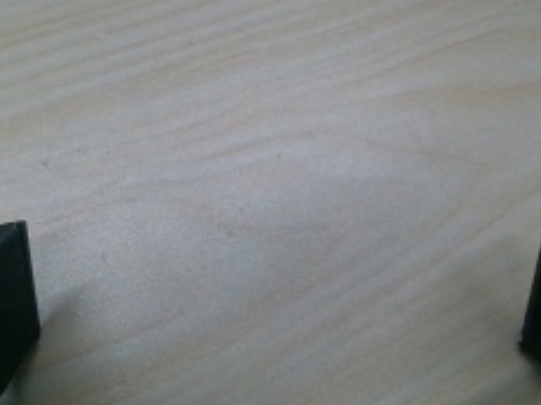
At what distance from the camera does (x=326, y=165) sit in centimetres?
11.5

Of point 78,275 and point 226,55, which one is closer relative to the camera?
point 78,275

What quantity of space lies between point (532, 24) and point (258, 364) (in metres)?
0.113

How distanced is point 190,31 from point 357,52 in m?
0.043

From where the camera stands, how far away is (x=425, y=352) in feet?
0.317

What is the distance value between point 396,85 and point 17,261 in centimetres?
9.4

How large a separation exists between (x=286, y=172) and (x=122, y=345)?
0.165 ft

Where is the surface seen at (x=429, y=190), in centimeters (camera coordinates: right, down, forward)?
(3.4, -0.2, 11.3)

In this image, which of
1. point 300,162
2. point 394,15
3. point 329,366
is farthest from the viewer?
point 394,15

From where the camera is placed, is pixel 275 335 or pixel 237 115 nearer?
pixel 275 335

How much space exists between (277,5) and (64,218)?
0.079 meters

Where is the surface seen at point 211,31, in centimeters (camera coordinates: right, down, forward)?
(-1.5, -4.4, 13.2)

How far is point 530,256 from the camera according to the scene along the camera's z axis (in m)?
0.107

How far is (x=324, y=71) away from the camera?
128 millimetres

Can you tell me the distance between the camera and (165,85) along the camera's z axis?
12.4cm

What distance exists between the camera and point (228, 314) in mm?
98

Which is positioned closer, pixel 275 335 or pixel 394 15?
pixel 275 335

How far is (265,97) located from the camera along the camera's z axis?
12.3 centimetres

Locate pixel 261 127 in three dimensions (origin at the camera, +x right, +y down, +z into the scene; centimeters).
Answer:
(-0.2, -1.7, 11.9)

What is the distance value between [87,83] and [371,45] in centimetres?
7.2

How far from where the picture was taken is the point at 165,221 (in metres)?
0.106

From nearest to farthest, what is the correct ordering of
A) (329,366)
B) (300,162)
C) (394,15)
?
(329,366)
(300,162)
(394,15)

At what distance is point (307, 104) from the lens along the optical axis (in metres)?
0.123
